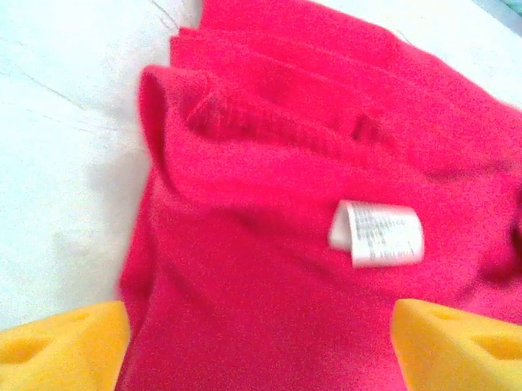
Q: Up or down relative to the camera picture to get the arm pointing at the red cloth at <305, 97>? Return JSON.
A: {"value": "up"}
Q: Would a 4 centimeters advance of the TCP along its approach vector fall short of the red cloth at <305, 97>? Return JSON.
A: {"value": true}
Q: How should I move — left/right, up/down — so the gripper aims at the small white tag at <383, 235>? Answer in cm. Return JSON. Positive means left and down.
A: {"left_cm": -4.6, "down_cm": -0.8}
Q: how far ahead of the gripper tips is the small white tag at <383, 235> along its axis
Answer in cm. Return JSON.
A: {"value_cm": 3.0}
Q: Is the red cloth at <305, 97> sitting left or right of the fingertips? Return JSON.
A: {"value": "right"}
